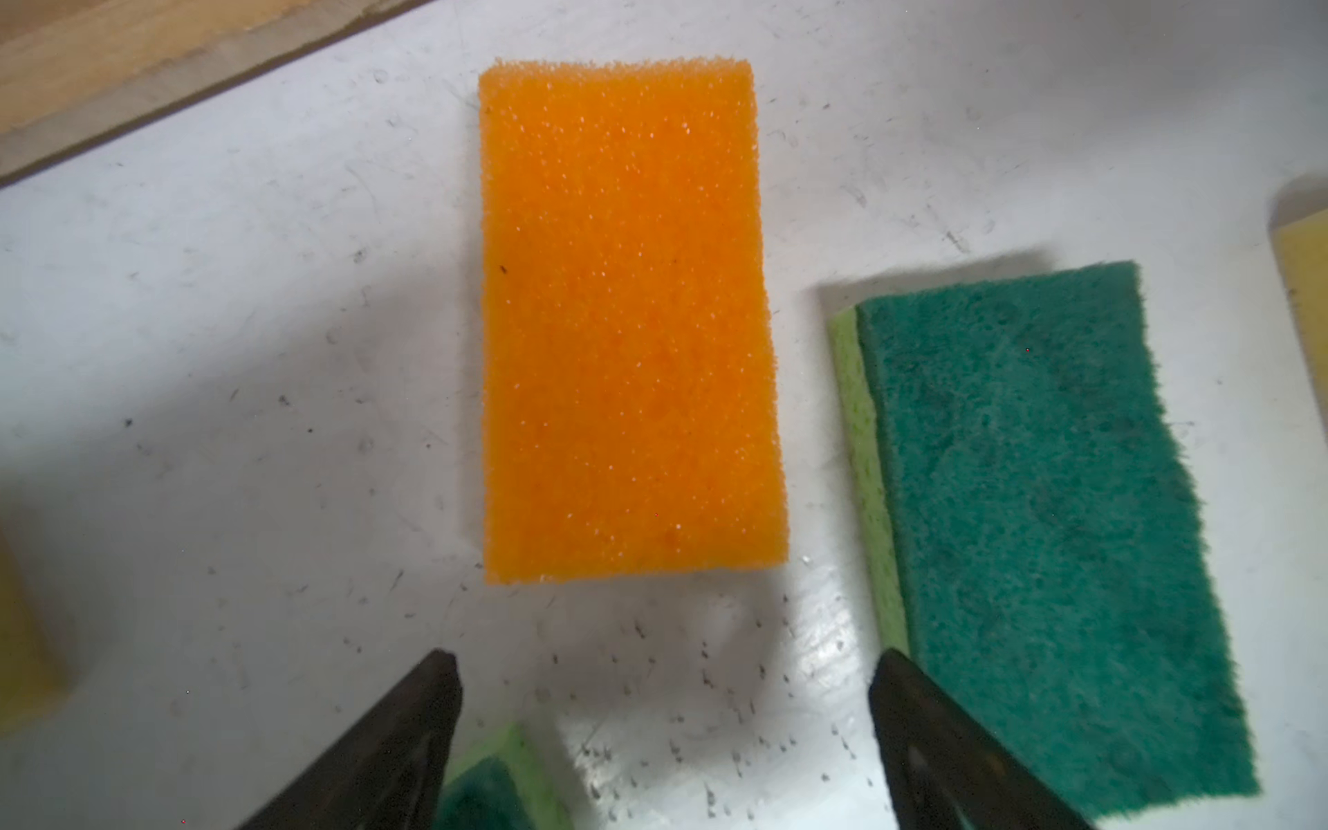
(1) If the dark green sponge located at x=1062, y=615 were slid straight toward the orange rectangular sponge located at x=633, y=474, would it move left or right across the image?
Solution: left
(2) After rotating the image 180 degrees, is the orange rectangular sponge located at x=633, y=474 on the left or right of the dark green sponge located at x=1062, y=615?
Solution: right
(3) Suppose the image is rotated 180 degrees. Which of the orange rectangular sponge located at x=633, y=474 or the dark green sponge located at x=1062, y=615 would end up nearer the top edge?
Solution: the dark green sponge
